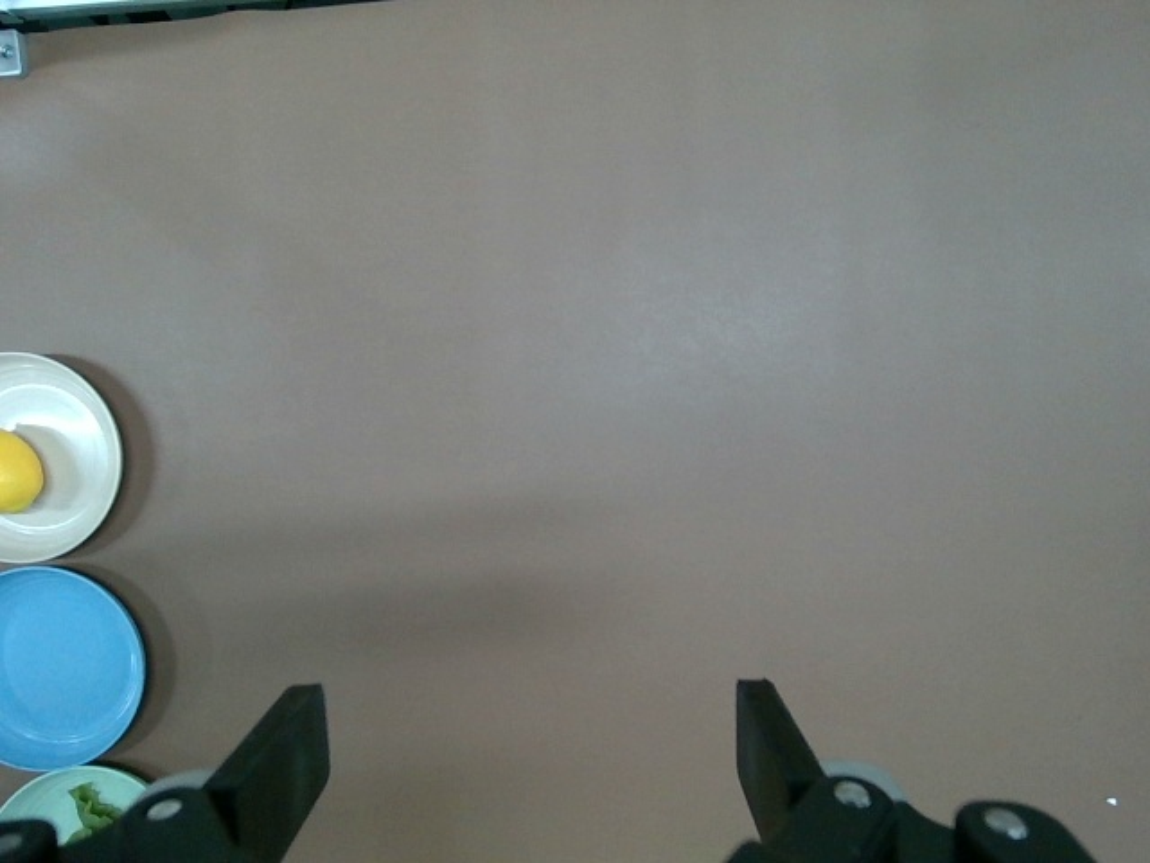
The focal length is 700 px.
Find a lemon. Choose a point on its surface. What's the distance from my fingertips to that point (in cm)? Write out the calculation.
Where the fingertips would meet: at (533, 687), depth ~ 16.4 cm
Lemon: at (15, 471), depth ~ 61.7 cm
Ahead = object depth - fingertip depth = 61.7 - 16.4 = 45.3 cm
Right of the fingertips ~ -49.5 cm
Down from the fingertips ~ -2.6 cm
Straight-line distance = sqrt(ahead**2 + right**2 + down**2) = sqrt(45.3**2 + (-49.5)**2 + (-2.6)**2) = 67.1 cm
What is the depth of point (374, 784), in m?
0.668
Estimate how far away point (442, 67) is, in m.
0.629
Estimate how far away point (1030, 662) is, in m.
0.633
